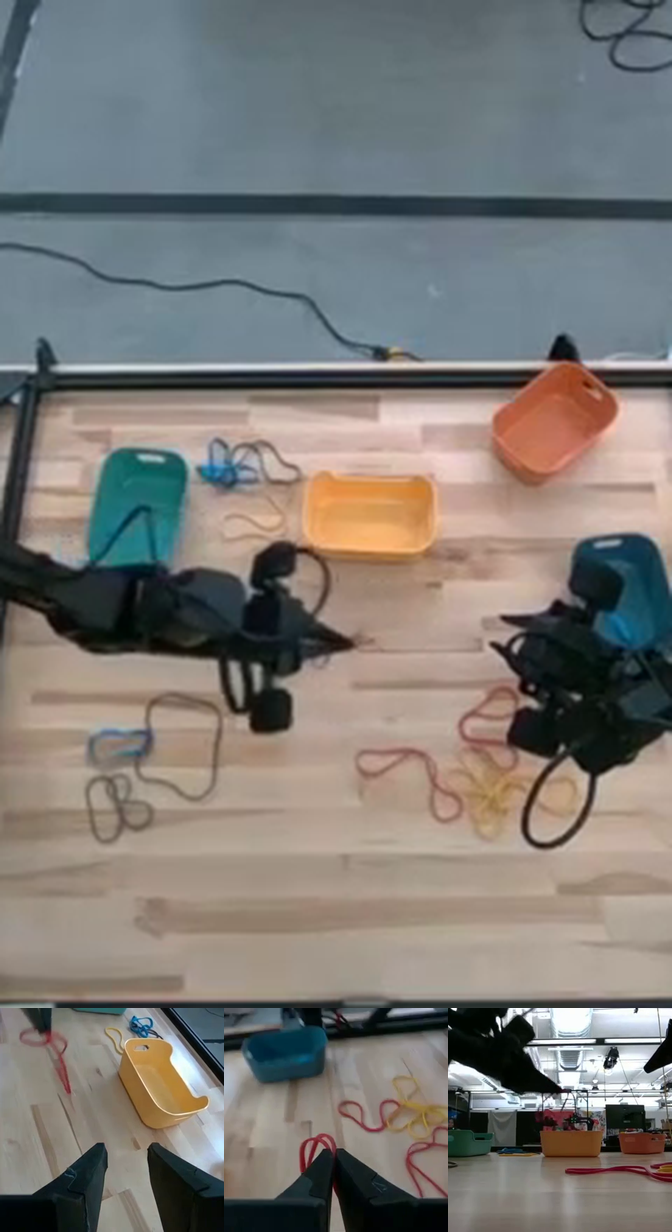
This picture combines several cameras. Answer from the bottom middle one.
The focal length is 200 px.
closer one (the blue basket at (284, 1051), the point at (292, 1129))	point at (292, 1129)
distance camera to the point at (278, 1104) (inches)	13
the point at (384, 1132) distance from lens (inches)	11
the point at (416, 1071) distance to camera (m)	0.38
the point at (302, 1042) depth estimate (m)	0.42
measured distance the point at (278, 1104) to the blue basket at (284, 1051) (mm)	156
